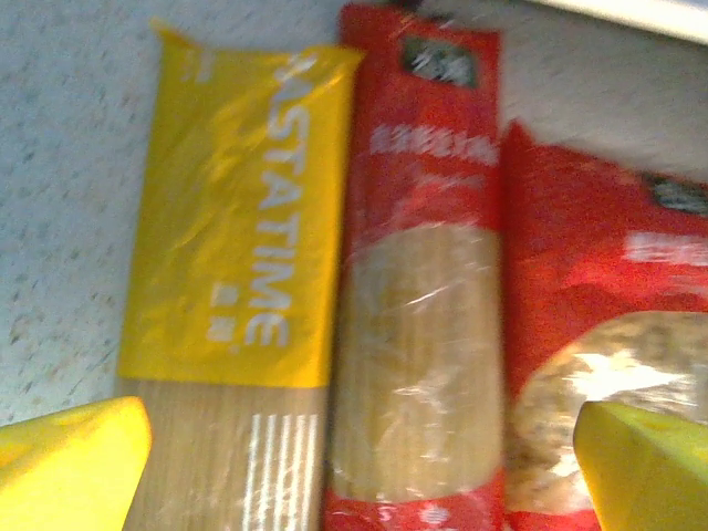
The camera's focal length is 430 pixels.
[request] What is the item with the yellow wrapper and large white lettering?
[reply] It is a package of long, thin dried noodles or pasta.
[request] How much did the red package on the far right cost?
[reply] Can't tell from the photo.
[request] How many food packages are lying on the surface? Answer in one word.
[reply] Three
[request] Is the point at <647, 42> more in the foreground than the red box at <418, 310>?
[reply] No.
